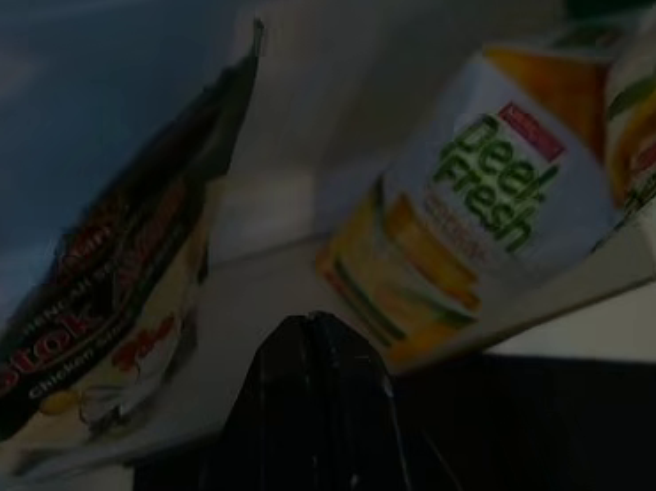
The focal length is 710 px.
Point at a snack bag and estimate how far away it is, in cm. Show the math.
Location: (561, 130)
Opposite edges: (492, 45), (635, 209)
Span in pixels = √((635 − 492)² + (209 − 45)²) = 218 px
True span ≈ 5.8 cm
Distance from the camera = focal length × true span / span in pixels = 710 × 5.8 / 218 = 18.9 cm
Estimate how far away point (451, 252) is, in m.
0.236
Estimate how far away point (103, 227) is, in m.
0.195
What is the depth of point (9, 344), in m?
0.195
